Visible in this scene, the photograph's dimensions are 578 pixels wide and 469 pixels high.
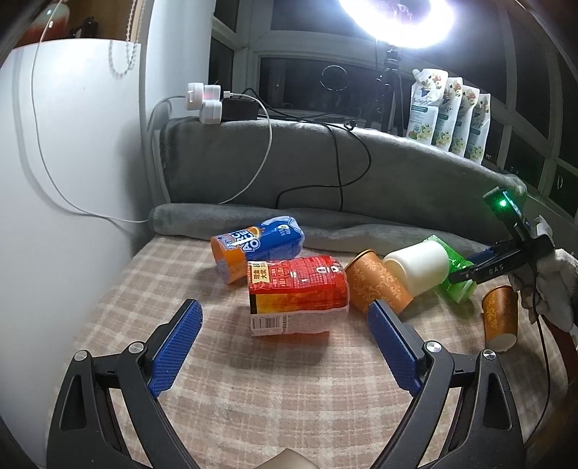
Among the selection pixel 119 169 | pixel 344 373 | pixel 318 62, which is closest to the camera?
pixel 344 373

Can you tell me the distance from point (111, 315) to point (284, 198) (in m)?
0.333

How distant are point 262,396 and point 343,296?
0.123 meters

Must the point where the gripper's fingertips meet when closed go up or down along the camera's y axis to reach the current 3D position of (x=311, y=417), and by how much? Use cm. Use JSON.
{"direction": "down", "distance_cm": 12.7}

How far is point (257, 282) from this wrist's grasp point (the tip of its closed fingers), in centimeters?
6.8

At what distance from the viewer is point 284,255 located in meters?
0.303

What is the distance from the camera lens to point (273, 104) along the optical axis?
3.183ft

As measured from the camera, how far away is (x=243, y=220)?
358 millimetres

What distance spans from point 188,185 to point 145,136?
0.471ft

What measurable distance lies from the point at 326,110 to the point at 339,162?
81.9cm

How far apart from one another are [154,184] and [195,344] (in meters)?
0.340

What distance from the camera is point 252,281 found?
194 mm

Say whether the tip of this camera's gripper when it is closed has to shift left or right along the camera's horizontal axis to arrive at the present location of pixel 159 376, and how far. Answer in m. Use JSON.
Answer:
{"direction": "left", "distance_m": 0.046}

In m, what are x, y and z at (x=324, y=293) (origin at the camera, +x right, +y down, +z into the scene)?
(0.036, 0.049, 0.196)

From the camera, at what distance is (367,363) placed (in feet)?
0.670

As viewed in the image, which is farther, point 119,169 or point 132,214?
point 132,214

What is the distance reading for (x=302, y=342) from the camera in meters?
0.227

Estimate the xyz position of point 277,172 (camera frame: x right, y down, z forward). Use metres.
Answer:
(-0.012, -0.112, 0.361)

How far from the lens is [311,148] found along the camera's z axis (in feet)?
1.084

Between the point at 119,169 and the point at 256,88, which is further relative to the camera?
the point at 256,88

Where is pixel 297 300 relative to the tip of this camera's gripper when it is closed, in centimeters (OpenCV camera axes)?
(1.1, 1.9, 6.2)

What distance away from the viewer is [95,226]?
0.884ft

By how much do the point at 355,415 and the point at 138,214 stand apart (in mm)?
486

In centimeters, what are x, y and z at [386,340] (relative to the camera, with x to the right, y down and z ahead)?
(4.6, 4.5, 8.5)

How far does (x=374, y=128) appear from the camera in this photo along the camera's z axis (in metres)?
0.395

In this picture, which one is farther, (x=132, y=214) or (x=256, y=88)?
(x=256, y=88)

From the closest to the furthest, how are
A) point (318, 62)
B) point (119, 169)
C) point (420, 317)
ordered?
point (420, 317) < point (119, 169) < point (318, 62)
